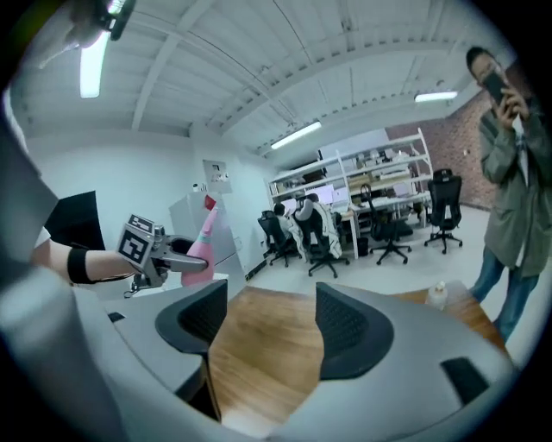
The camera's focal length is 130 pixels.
1. Which is more close to camera, point <158, 252> or point <376, 161>?
point <158, 252>
2. Which is more close to camera, point <215, 229> or point <313, 135>?
point <215, 229>
3. Which object has the greater depth, point <228, 157> or point <392, 215>?
point <228, 157>
4. So how far away from us is point <371, 128> in this picture? (in centimeters) Digits only.
247
